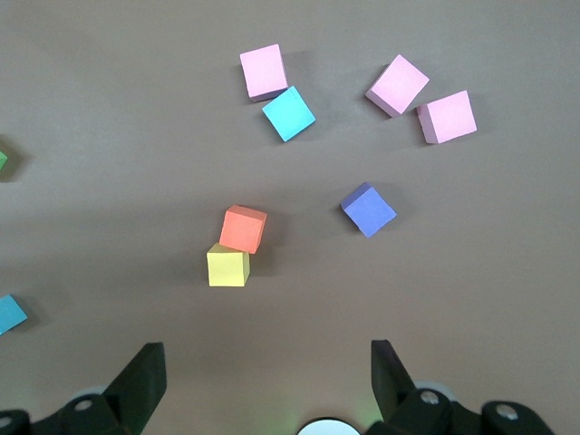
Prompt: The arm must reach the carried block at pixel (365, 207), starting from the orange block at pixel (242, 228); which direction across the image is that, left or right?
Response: right

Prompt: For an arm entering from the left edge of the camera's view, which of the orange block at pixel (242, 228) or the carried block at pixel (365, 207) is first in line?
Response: the orange block

